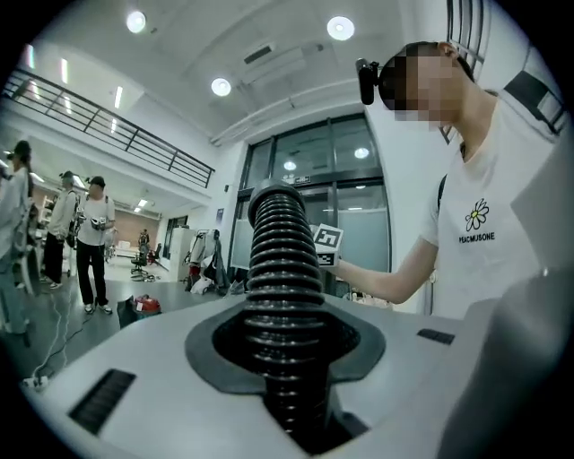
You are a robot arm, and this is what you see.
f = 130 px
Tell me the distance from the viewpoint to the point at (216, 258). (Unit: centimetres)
304 centimetres.
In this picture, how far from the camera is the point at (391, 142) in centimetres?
182 centimetres.
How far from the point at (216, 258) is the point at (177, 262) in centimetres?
182 centimetres.
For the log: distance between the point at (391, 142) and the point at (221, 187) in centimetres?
434 centimetres.
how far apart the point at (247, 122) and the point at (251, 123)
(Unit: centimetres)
15 centimetres.
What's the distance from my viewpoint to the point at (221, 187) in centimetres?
383 centimetres.
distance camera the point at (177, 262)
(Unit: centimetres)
352 centimetres.
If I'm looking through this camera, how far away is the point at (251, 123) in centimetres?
348 centimetres.
